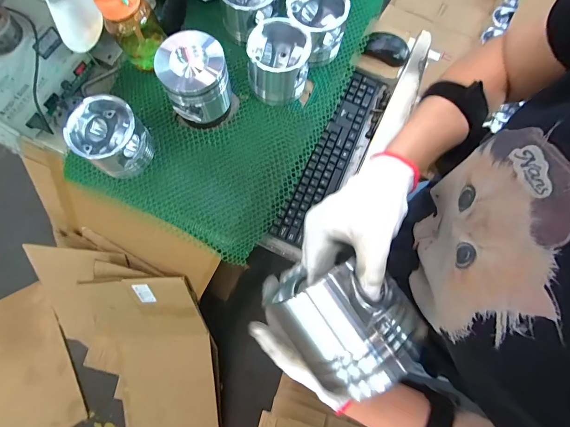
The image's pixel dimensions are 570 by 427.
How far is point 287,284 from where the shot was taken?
0.34 m

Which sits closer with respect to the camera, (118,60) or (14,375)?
(118,60)

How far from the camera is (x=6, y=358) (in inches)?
44.63

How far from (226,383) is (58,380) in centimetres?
65.9

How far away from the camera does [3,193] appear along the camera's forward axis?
1547mm

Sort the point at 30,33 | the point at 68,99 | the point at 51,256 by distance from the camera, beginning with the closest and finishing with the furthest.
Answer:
the point at 30,33, the point at 68,99, the point at 51,256

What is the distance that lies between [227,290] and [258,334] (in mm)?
910

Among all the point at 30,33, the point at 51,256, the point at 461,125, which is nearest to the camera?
the point at 461,125

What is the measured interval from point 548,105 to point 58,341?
1.60 m

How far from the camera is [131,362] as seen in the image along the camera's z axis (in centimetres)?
111.0

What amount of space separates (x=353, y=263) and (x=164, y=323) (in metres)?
0.94

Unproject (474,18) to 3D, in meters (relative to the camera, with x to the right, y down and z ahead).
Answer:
(0.771, -0.801, 1.374)

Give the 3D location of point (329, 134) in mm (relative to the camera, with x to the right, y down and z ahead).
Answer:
(94, -174, 717)

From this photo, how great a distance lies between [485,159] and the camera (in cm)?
24.7

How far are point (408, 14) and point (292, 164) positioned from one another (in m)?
1.17

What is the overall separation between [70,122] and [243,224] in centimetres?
33.4

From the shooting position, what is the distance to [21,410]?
3.637 feet

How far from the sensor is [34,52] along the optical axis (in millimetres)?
530

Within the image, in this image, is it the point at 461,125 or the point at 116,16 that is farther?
the point at 116,16

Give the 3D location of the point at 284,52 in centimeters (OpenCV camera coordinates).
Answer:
(-0.2, -30.7, 61.9)

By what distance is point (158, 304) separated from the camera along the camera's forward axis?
39.47 inches

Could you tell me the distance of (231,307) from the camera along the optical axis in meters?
1.24
